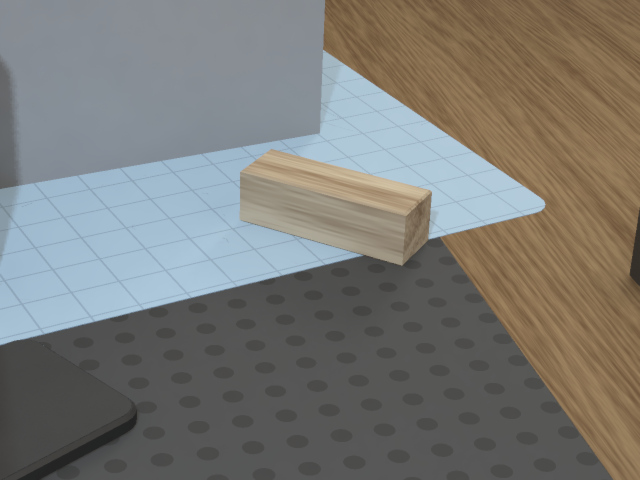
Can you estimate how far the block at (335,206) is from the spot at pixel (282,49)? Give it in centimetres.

The distance is about 12.6 cm.

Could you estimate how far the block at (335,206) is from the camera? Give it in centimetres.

70.6 cm or so.

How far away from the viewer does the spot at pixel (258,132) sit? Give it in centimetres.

It's roughly 81.2 cm from the lens.

